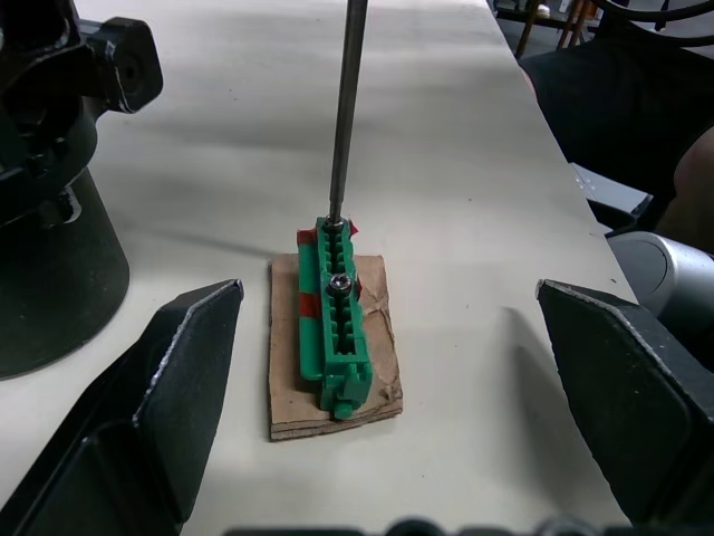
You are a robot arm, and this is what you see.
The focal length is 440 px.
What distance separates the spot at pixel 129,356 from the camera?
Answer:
about 66 millimeters
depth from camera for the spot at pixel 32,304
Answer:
about 82 millimeters
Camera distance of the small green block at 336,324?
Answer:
about 87 millimeters
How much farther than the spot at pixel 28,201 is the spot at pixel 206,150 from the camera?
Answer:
about 79 millimeters
